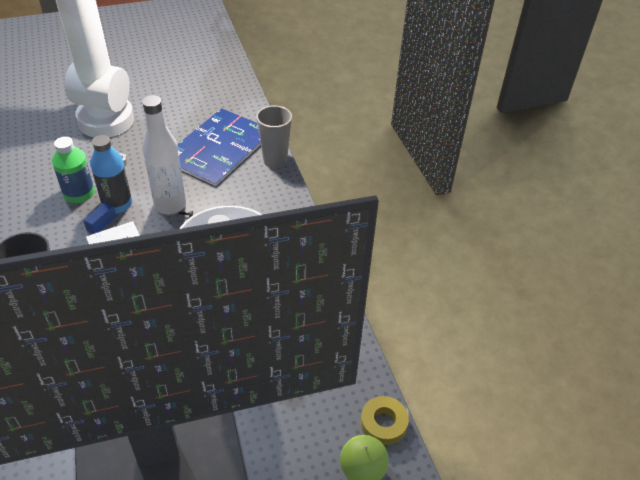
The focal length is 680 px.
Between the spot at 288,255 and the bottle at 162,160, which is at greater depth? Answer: the bottle at 162,160
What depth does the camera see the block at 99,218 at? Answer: around 122 centimeters
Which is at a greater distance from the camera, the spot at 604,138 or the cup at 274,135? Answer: the spot at 604,138
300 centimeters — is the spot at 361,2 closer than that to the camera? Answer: no
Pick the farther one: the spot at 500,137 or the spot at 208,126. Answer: the spot at 500,137
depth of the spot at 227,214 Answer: around 122 centimeters
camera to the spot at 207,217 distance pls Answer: around 121 centimeters
